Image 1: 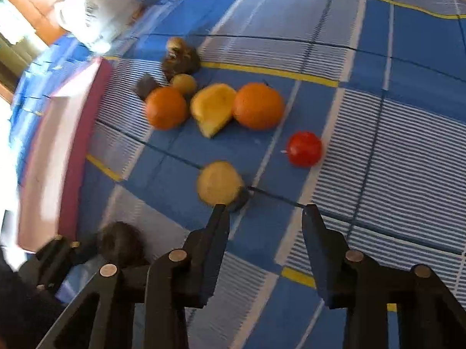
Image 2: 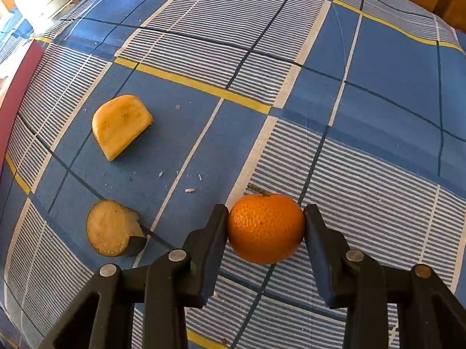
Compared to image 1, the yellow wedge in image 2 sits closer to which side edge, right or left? left
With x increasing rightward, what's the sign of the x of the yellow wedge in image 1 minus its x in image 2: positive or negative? positive
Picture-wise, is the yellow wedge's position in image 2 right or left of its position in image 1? left
